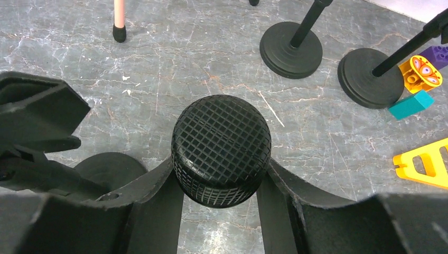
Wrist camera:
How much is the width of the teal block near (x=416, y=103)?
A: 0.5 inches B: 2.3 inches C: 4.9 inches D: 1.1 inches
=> D: 1.1 inches
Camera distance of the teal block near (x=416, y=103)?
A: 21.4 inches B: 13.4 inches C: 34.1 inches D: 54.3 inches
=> B: 13.4 inches
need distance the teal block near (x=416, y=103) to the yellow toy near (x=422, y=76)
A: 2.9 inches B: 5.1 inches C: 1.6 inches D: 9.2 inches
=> A: 2.9 inches
